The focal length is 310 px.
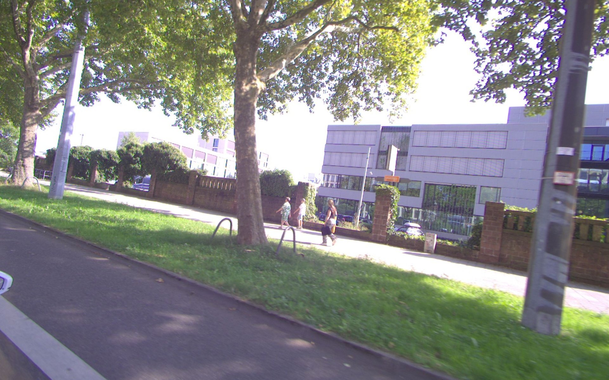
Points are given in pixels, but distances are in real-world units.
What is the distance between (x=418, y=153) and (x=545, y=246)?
4588 centimetres

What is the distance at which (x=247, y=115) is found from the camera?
8140 millimetres

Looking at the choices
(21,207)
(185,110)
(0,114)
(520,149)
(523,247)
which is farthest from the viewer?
(520,149)

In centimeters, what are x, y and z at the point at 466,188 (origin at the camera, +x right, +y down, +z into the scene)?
(2273, -132, 4431)

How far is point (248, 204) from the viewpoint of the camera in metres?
7.93

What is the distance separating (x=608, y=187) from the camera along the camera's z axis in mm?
39336

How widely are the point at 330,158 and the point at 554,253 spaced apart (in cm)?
5160

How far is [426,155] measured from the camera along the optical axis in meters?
47.5

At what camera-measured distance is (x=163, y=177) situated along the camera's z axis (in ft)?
80.9

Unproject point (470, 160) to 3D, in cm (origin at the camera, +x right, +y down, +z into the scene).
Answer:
(2337, -522, 4449)

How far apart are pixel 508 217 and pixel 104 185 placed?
31582 millimetres

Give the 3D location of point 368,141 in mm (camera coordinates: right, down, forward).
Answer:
(10469, -9198, 52586)

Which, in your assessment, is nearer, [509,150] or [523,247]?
[523,247]

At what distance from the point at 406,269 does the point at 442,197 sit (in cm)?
4100

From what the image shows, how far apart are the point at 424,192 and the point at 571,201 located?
45.0m

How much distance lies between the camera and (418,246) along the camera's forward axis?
14335mm

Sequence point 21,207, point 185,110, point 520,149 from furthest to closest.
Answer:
1. point 520,149
2. point 185,110
3. point 21,207

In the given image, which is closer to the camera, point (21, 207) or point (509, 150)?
point (21, 207)

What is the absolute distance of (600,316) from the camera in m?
6.15

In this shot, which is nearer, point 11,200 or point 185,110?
point 11,200

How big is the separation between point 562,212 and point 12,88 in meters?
28.0

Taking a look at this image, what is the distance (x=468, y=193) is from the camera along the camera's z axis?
4415cm

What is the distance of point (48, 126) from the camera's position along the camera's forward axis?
91.0 feet
